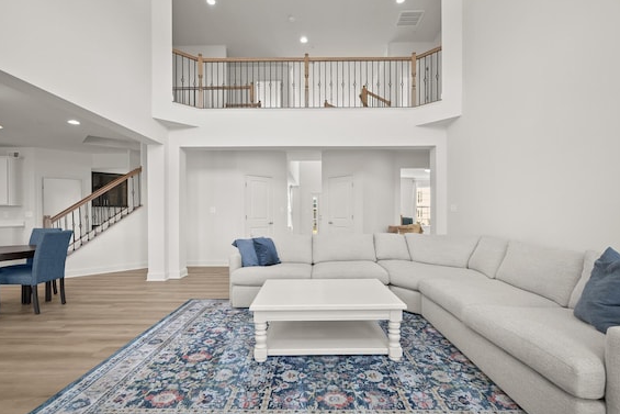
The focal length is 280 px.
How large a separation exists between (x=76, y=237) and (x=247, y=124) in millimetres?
5037

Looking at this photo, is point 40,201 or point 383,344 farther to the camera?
point 40,201

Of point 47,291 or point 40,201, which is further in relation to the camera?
point 40,201

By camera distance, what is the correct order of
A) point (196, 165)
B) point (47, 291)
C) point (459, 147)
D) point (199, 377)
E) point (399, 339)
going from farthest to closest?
point (196, 165) → point (459, 147) → point (47, 291) → point (399, 339) → point (199, 377)

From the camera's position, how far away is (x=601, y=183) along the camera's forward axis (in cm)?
246

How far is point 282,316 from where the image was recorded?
7.08 feet

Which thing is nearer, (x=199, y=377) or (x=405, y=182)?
(x=199, y=377)

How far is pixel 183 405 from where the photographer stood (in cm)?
170

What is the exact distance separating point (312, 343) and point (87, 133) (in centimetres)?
615

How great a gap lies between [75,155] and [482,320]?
8941 millimetres

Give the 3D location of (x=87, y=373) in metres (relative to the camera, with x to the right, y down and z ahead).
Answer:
(-1.61, 1.21, 2.03)

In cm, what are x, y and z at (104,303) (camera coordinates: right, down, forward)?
(-265, 125, 365)

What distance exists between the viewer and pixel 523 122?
11.0ft

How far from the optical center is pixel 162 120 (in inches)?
194

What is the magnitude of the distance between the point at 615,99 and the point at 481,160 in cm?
183

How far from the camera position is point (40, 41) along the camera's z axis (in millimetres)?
2821

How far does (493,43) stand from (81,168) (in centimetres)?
893

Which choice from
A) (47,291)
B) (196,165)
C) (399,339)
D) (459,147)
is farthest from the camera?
(196,165)

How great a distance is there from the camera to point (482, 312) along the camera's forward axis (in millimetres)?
1990

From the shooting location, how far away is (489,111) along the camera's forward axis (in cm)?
399

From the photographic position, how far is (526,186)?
10.9ft

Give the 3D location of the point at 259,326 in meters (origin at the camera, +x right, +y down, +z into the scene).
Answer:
(-0.38, 0.92, 2.15)

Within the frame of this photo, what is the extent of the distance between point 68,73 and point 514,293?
16.4ft
